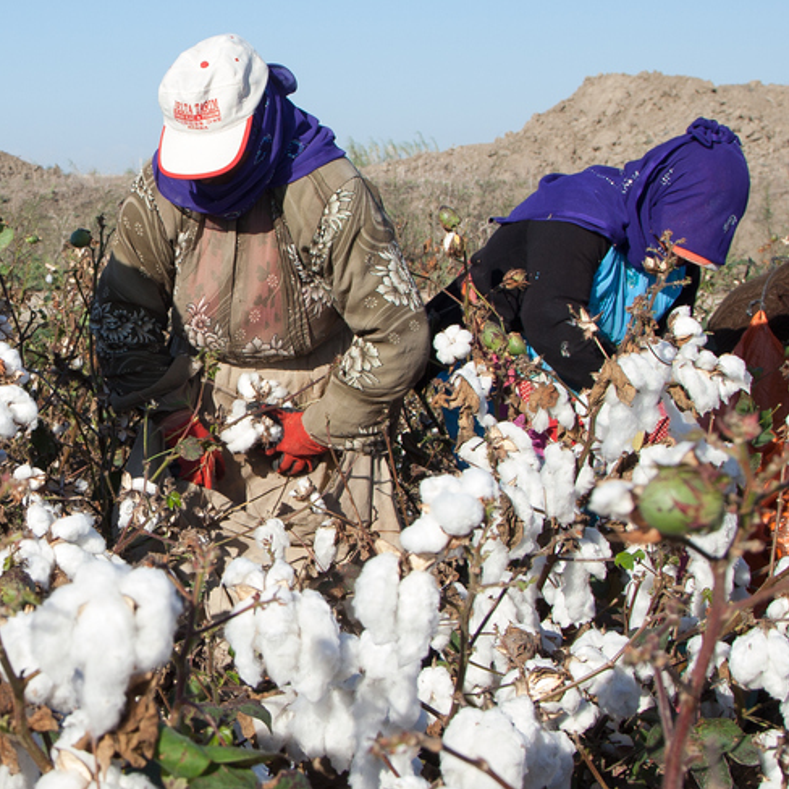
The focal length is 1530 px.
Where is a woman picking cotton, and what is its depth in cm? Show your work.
Location: (257, 304)
Edges: (209, 39), (299, 552)
Size in pixels = √((299 − 209)² + (552 − 39)²) = 521 px
True size ≈ 97.7 cm
Depth = focal length × true size ÷ size in pixels = 1530 × 97.7 ÷ 521 = 286.9 cm
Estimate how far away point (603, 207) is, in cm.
364.3
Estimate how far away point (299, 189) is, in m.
2.796
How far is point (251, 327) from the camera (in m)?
2.884
